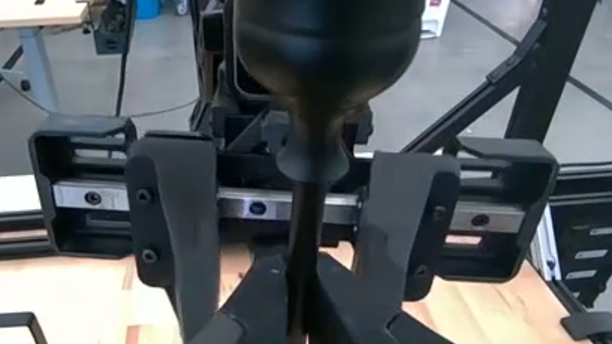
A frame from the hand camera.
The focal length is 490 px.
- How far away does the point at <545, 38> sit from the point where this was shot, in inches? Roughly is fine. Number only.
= 21
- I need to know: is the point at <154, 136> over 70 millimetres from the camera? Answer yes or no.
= yes
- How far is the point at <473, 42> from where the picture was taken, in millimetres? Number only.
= 3739
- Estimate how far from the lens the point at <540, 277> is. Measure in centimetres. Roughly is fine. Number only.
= 59
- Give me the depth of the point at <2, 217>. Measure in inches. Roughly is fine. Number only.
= 23
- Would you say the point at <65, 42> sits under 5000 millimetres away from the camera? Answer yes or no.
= yes
